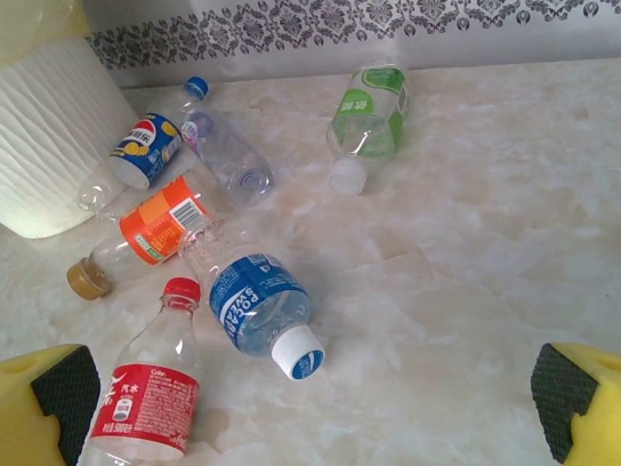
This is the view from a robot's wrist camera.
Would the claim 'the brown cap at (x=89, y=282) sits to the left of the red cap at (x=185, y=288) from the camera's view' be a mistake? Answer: no
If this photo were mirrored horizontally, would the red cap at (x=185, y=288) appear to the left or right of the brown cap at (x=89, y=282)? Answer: left
